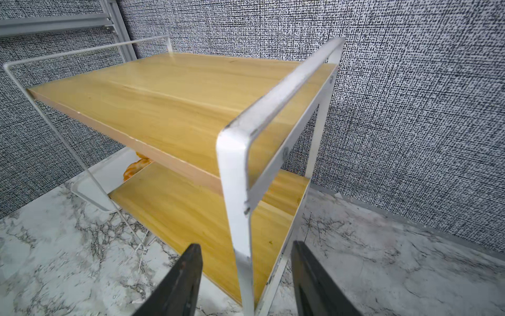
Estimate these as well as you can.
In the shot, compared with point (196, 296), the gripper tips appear higher.
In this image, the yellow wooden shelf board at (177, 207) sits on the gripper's left.
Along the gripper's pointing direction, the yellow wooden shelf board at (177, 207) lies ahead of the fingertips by 15 cm.
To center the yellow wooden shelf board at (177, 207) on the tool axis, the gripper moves 11 cm to the left and 11 cm down.
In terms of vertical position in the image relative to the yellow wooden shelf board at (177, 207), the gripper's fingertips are further down.
